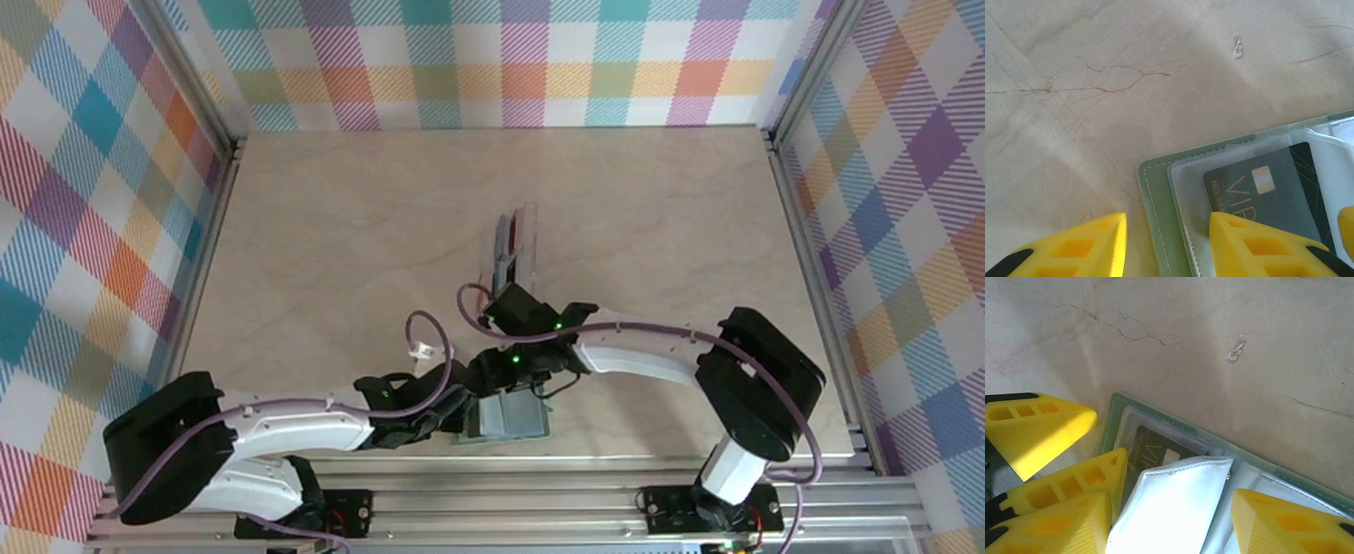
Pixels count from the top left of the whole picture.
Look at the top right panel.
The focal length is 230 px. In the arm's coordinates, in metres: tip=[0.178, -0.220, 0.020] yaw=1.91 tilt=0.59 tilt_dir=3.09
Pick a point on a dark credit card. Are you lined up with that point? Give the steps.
Dark credit card: pixel (1276, 199)
Spot straight below the gripper: (1164, 221)
Offset right in the picture ≈ 0.051 m
Offset up in the picture ≈ 0.009 m
Picture right, in the arm's axes = (cos(yaw), sin(yaw)) = (cos(1.91), sin(1.91)) = (-0.333, 0.943)
Picture up, in the arm's axes = (-sin(yaw), cos(yaw)) = (-0.943, -0.333)
Move = offset right * picture right + offset up * picture up = 0.051 * (-0.333, 0.943) + 0.009 * (-0.943, -0.333) = (-0.025, 0.045) m
New position = tip + move = (0.178, -0.220) + (-0.025, 0.045) = (0.153, -0.175) m
Distance to move = sqrt((-0.025)^2 + 0.045^2) = 0.051 m
Lined up (within 0.02 m)? 0.051 >= 0.02, so no
